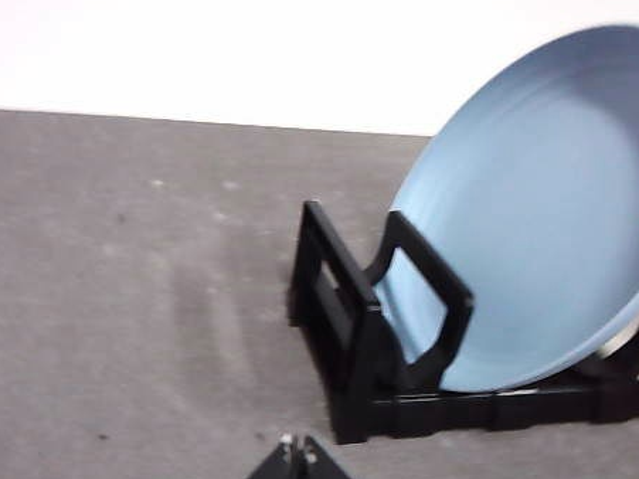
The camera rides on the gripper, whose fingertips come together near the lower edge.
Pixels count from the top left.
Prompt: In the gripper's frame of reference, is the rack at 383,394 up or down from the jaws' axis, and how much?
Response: 0.071 metres down.

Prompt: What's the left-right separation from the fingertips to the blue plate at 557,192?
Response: 0.139 metres right.

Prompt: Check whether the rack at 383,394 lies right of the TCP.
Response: Yes.

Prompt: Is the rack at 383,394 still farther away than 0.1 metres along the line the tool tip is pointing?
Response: Yes.

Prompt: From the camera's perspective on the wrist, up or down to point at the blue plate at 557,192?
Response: Up.

